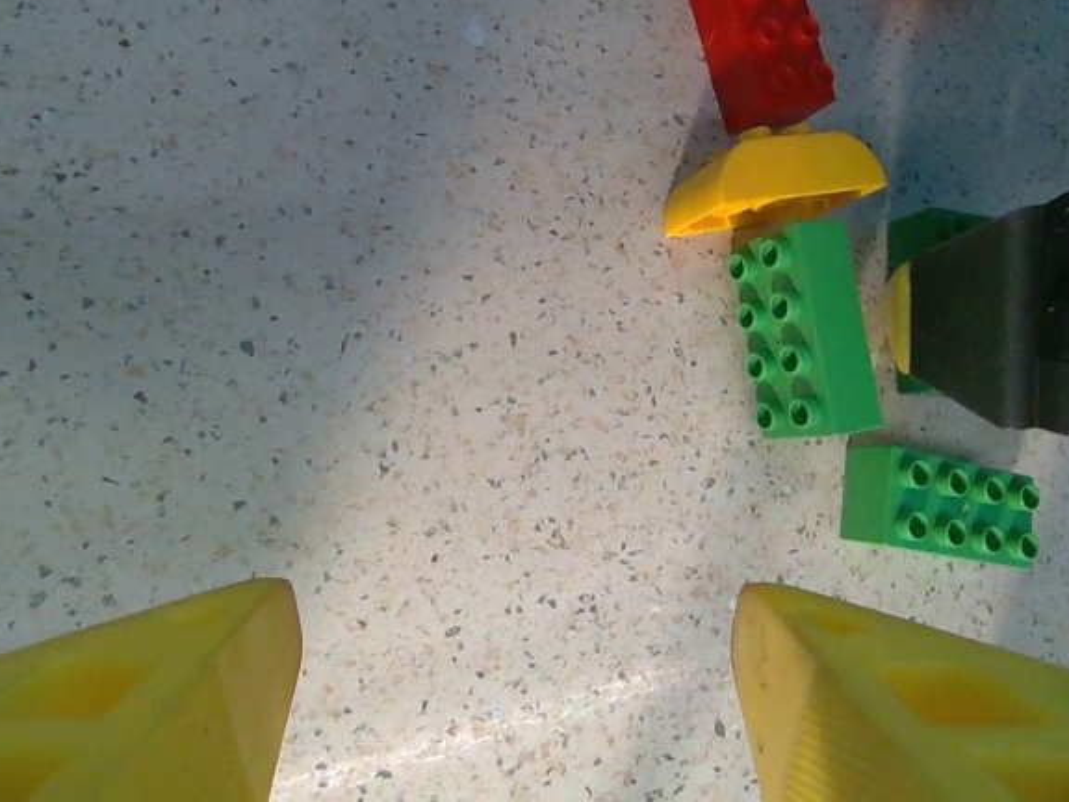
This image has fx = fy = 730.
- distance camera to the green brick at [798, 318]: 21 centimetres.
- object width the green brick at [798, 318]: 3 centimetres.
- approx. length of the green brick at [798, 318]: 6 centimetres.
